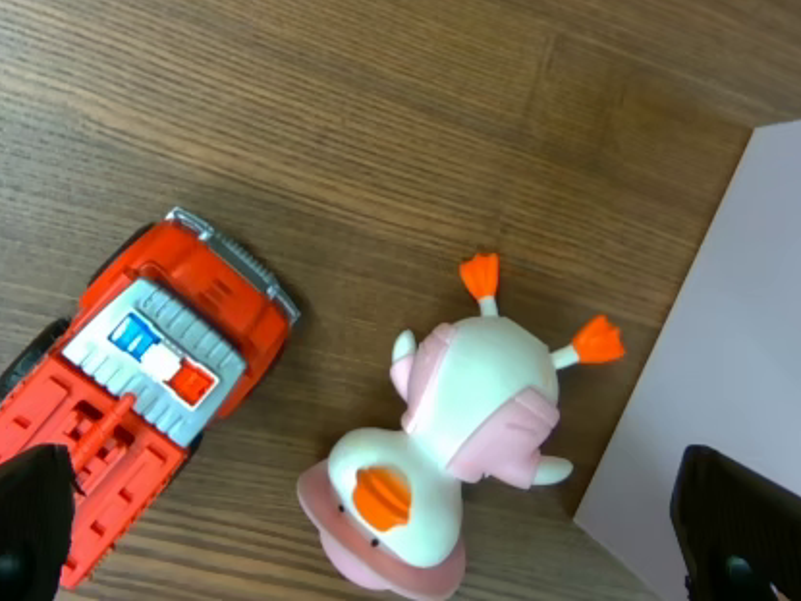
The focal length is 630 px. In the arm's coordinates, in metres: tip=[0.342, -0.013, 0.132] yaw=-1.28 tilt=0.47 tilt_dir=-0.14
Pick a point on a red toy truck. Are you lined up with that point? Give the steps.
Red toy truck: pixel (134, 370)
Where the gripper would land: (294, 333)
Gap right in the picture ~ -0.047 m
Gap up in the picture ~ 0.001 m
Picture right, in the arm's axes = (cos(yaw), sin(yaw)) = (cos(-1.28), sin(-1.28)) = (0.287, -0.958)
Picture up, in the arm's axes = (-sin(yaw), cos(yaw)) = (0.958, 0.287)
Move = gap right * picture right + gap up * picture up = -0.047 * (0.287, -0.958) + 0.001 * (0.958, 0.287) = (-0.013, 0.045) m
New position = tip + move = (0.342, -0.013) + (-0.013, 0.045) = (0.329, 0.032) m
Length of the move = sqrt((-0.013)**2 + 0.045**2) = 0.047 m
Lined up (within 0.02 m)? 0.047 >= 0.02, so no
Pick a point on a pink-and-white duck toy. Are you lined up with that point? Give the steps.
Pink-and-white duck toy: pixel (477, 375)
Where the gripper would land: (294, 333)
Gap right in the picture ~ 0.057 m
Gap up in the picture ~ -0.010 m
Picture right, in the arm's axes = (cos(yaw), sin(yaw)) = (cos(-1.28), sin(-1.28)) = (0.287, -0.958)
Picture up, in the arm's axes = (-sin(yaw), cos(yaw)) = (0.958, 0.287)
Move = gap right * picture right + gap up * picture up = 0.057 * (0.287, -0.958) + (-0.010) * (0.958, 0.287) = (0.007, -0.057) m
New position = tip + move = (0.342, -0.013) + (0.007, -0.057) = (0.349, -0.070) m
Length of the move = sqrt(0.007**2 + (-0.057)**2) = 0.057 m
Lined up (within 0.02 m)? 0.057 >= 0.02, so no
